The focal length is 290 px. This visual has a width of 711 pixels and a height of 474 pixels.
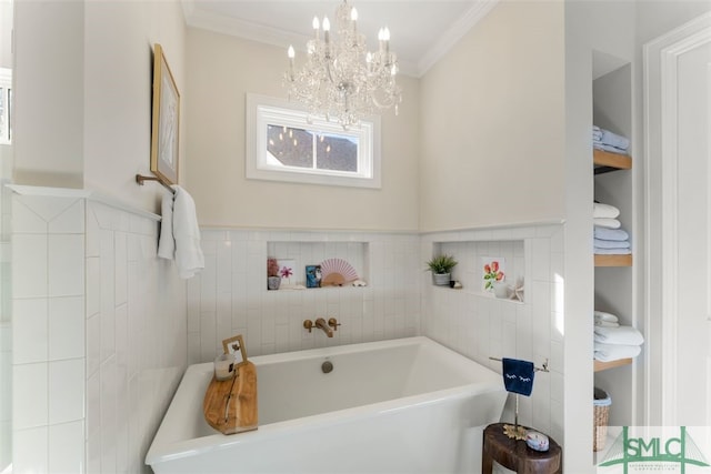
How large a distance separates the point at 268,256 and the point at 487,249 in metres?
1.59

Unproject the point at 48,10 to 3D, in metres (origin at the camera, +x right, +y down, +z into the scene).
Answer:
(-0.69, -0.51, 0.65)

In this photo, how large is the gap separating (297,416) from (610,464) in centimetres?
175

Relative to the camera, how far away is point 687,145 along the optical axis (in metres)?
1.42

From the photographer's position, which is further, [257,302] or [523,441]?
[257,302]

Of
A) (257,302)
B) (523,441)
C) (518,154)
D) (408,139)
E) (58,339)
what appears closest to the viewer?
(58,339)

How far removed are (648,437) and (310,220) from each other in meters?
2.32

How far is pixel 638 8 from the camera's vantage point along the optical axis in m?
1.58

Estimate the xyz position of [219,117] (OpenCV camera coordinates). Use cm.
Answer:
(-94, -83, 201)

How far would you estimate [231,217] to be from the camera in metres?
2.04

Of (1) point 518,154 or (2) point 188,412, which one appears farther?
(1) point 518,154

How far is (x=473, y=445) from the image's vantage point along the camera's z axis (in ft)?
4.89

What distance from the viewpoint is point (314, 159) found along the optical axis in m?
2.32

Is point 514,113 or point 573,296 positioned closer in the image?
point 573,296

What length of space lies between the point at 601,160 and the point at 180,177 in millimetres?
2358

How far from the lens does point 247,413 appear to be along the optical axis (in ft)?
4.03

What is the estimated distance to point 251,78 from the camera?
2094 millimetres

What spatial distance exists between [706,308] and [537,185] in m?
0.94

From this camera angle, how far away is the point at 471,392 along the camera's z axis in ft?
4.86

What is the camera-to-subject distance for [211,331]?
1.99 metres

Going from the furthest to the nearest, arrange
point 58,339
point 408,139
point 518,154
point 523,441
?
point 408,139
point 518,154
point 523,441
point 58,339

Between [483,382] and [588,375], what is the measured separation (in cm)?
47

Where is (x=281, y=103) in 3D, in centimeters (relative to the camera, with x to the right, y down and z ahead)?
(-55, -99, 215)
